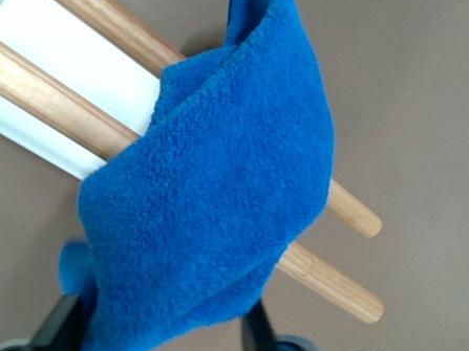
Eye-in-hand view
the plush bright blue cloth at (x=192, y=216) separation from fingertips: 0.059 m
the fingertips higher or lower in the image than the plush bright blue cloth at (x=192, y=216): lower
